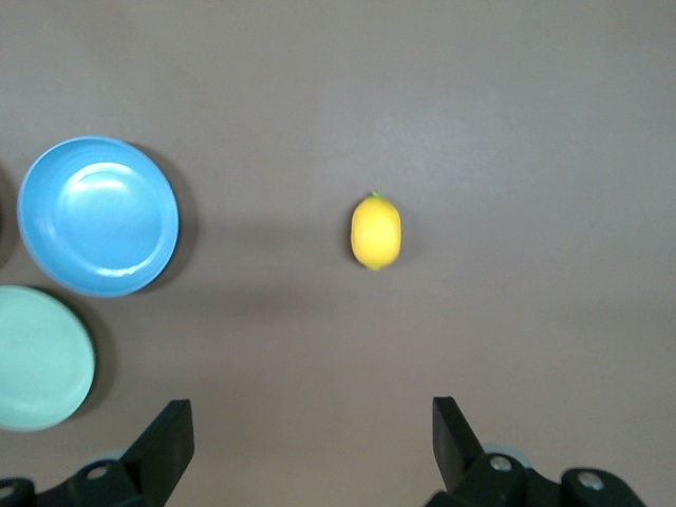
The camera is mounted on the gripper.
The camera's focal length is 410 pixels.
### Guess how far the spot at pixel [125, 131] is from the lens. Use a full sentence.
Along the camera's viewing axis, the spot at pixel [125, 131] is 517 millimeters out.

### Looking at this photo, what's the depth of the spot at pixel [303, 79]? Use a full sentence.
From the viewpoint of this photo, the spot at pixel [303, 79] is 504 millimeters away.

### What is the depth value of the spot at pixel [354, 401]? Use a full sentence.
As far as I can tell, the spot at pixel [354, 401] is 570 millimeters from the camera.

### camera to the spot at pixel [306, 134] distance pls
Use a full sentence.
From where the picture was taken, the spot at pixel [306, 134] is about 514 millimeters away.

